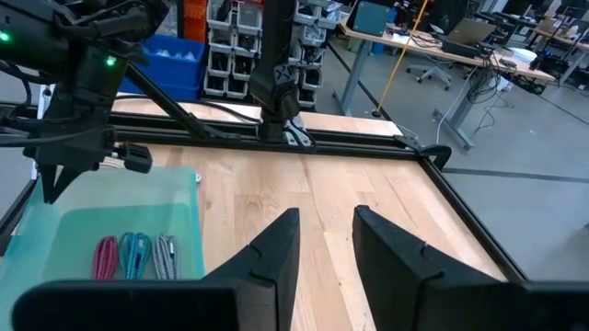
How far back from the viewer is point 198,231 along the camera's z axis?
43.0 cm

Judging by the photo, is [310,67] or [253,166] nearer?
[253,166]

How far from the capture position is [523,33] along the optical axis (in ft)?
14.913

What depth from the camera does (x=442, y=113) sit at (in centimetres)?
318.6

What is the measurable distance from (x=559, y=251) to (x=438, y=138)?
1.229 meters

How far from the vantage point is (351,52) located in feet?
13.788

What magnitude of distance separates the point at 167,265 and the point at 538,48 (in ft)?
23.943

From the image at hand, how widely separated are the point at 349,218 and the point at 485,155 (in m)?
2.756

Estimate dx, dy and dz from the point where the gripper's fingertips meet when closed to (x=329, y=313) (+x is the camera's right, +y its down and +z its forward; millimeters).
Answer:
(33, 168, 267)

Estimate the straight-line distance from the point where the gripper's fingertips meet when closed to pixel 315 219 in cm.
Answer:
39.7

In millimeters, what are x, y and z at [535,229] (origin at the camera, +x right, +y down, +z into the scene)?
(1659, 430, 2032)

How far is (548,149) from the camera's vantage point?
316.1 cm

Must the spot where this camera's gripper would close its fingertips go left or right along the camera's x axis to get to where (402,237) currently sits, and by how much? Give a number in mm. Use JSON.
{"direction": "right", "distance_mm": 18}

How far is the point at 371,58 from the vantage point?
428.3cm

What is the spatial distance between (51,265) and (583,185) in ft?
12.307

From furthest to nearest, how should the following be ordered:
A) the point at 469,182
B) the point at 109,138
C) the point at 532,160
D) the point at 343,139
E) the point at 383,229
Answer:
the point at 532,160
the point at 469,182
the point at 343,139
the point at 109,138
the point at 383,229

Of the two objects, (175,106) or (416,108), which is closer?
(175,106)

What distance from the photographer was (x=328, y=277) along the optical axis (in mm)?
418

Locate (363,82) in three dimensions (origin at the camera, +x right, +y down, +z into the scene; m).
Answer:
(0.785, -0.989, 3.443)

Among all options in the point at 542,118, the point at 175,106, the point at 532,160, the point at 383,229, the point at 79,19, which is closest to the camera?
the point at 383,229

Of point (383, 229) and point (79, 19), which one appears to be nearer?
point (383, 229)

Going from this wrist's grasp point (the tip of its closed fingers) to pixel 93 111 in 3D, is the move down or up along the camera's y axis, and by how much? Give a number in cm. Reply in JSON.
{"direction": "up", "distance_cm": 7.8}

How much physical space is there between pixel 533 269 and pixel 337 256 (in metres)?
1.903

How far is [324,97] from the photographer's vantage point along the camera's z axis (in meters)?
2.899

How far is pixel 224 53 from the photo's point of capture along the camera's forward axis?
2005mm

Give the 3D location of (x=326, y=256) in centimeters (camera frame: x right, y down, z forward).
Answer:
(4.6, 13.4, 44.4)
